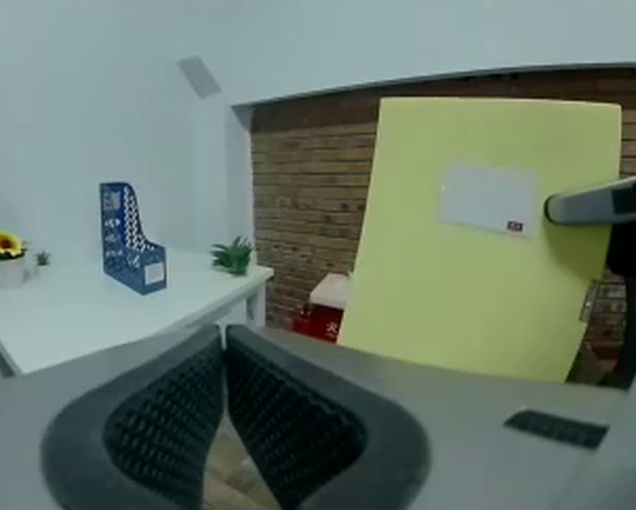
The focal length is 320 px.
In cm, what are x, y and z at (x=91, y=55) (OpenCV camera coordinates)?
(-80.3, -71.6, 80.3)

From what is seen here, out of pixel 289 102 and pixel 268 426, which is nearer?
pixel 268 426

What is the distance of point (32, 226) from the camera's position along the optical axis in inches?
29.79

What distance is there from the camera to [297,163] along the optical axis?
150.9 cm

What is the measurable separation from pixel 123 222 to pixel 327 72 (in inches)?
40.10

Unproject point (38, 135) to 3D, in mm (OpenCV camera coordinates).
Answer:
(-884, -350, 708)

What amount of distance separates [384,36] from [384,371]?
4.536ft

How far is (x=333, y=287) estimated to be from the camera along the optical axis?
142.1 cm

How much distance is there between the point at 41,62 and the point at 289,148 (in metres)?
1.153

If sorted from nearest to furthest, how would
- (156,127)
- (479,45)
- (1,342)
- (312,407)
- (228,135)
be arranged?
(312,407) < (1,342) < (479,45) < (156,127) < (228,135)

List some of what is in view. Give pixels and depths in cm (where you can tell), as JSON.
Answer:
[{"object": "yellow folder", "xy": [487, 234]}, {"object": "blue file holder", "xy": [127, 239], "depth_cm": 85.1}]

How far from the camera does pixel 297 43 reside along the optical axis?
120.9 centimetres

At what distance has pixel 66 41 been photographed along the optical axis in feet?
2.282

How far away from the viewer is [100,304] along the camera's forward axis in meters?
0.696

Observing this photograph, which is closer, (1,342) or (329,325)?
(1,342)

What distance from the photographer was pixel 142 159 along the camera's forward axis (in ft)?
3.701

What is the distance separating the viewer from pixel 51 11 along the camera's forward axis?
607 mm

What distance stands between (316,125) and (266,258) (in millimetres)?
732
